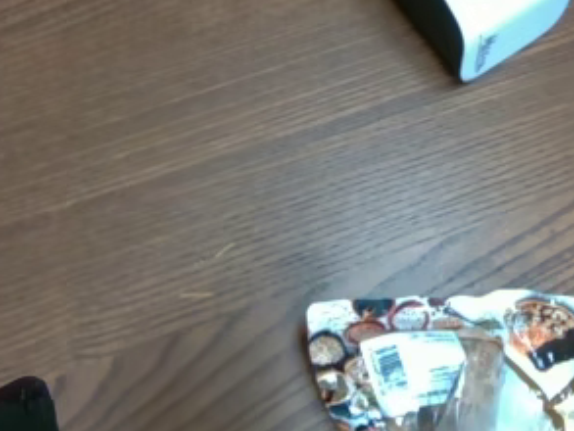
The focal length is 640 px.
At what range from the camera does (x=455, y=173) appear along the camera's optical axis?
37.8cm

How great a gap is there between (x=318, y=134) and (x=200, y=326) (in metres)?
0.131

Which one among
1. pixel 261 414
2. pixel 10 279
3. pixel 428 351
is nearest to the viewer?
pixel 428 351

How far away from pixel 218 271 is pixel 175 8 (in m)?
0.171

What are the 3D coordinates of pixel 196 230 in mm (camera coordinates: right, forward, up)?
(-50, 379, -8)

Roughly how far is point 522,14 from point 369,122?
110 millimetres

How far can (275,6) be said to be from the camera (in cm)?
41.1

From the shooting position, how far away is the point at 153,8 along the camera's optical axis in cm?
41.4

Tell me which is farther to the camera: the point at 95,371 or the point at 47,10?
the point at 47,10

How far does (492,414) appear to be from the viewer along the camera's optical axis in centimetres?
31.1

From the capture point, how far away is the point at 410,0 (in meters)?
0.382

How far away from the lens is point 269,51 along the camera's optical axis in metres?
0.403

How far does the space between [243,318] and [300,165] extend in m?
0.095

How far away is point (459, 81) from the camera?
39.2 centimetres

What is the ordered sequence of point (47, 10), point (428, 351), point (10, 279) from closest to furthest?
point (428, 351), point (10, 279), point (47, 10)

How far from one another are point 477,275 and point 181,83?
8.40 inches

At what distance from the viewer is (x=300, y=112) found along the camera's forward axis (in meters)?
0.393

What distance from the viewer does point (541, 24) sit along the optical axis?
37.2 cm

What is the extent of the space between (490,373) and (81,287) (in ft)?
0.745

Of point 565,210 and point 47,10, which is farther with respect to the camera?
point 47,10

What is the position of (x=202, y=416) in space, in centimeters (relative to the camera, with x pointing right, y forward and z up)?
(-4.3, 35.4, -10.7)

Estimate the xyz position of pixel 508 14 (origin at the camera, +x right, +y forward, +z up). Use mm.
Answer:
(123, 337, 112)

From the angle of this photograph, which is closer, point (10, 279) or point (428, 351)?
point (428, 351)
